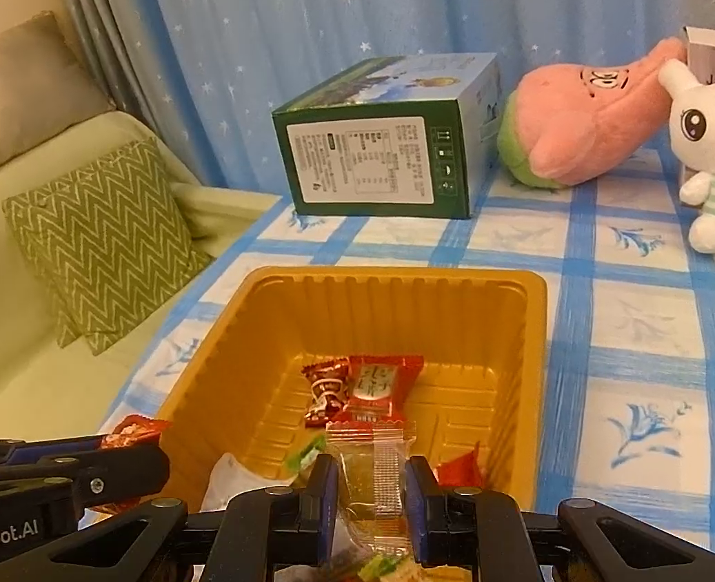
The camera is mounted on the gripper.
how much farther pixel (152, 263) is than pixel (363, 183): 60.1 centimetres
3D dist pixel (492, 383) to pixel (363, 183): 28.1 centimetres
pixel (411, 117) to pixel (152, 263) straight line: 85.6 centimetres
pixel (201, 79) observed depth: 119.1 centimetres
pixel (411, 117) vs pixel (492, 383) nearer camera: Pixel (492, 383)
